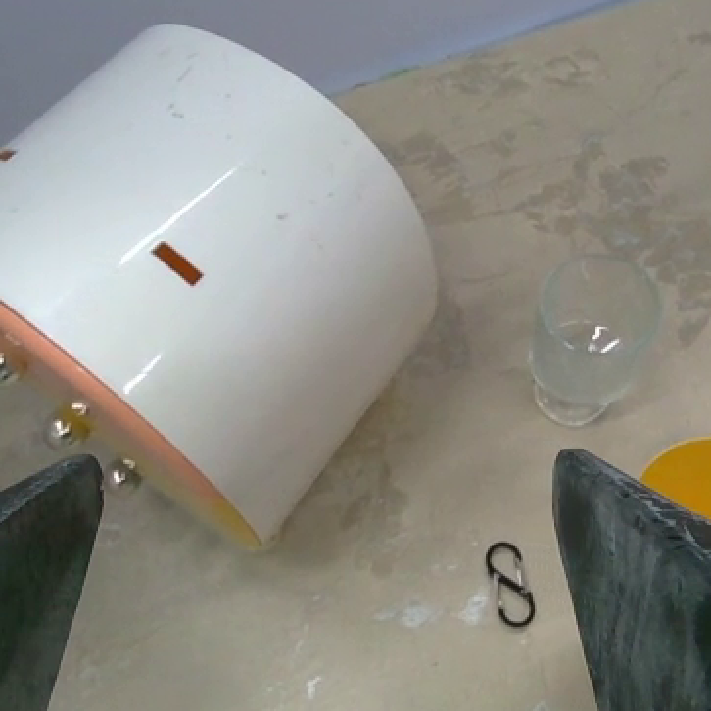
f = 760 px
**can u tell if the black carabiner at <512, 582> is left or right of gripper**
Right.

**How far does the hand need to go straight ahead to be even with the black carabiner at <512, 582>? In cm, please.**
12.2cm.

